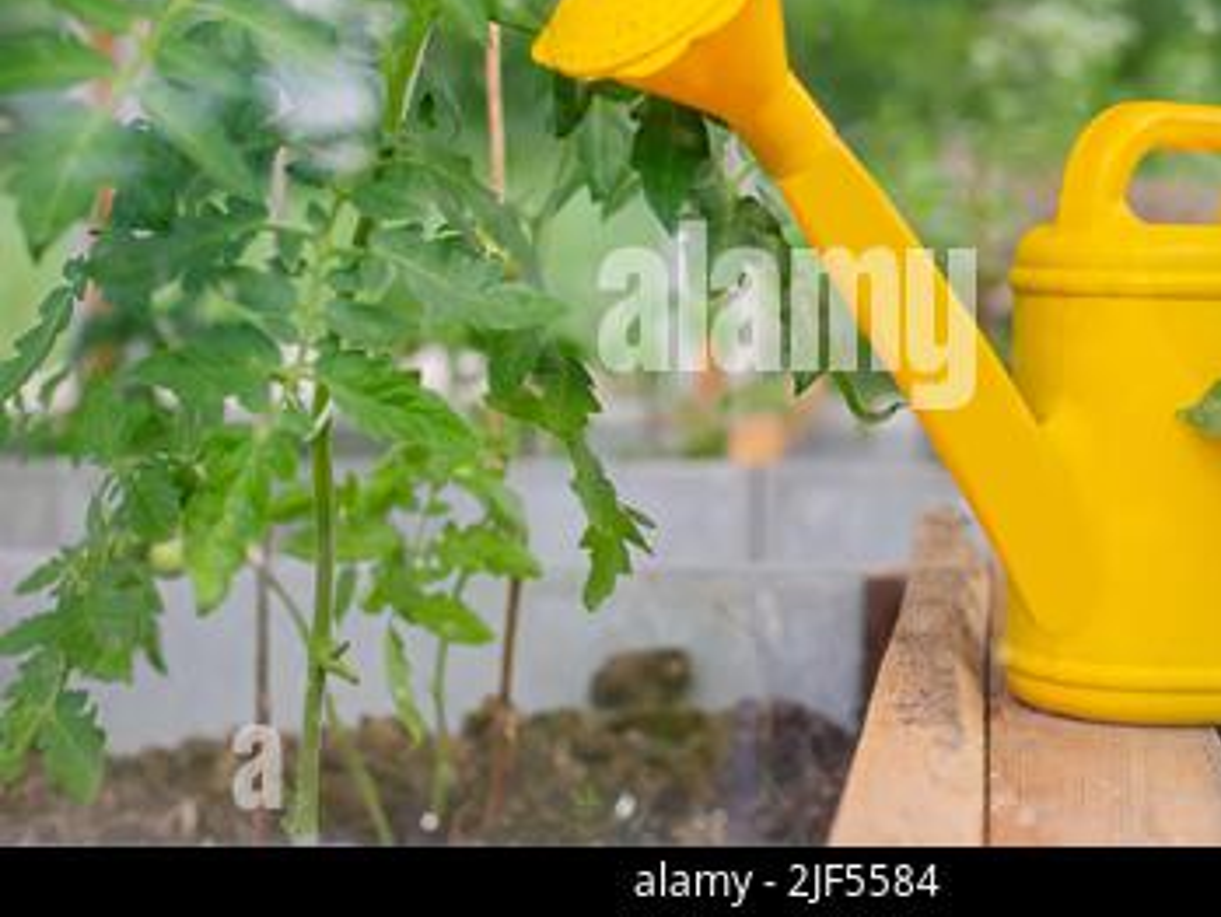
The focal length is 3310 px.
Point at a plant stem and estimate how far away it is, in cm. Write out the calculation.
Location: (320, 628)
Endpoints: (309, 841), (327, 386)
Size in pixels = √((327 − 309)² + (841 − 386)²) = 455 px
True size ≈ 23.6 cm
Distance = focal length × true size / size in pixels = 3310 × 23.6 / 455 = 171.7 cm
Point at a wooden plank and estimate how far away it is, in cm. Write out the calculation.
Location: (925, 708)
Endpoints: (904, 845), (960, 519)
Size in pixels = √((960 − 904)² + (845 − 519)²) = 331 px
True size ≈ 16.0 cm
Distance = focal length × true size / size in pixels = 3310 × 16.0 / 331 = 160.0 cm
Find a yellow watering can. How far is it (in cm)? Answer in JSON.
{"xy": [1096, 369], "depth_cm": 169.6}
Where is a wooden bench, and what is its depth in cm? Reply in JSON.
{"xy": [1128, 775], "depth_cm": 158.4}
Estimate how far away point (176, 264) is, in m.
1.591
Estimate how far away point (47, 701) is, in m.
1.688
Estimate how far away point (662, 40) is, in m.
1.580
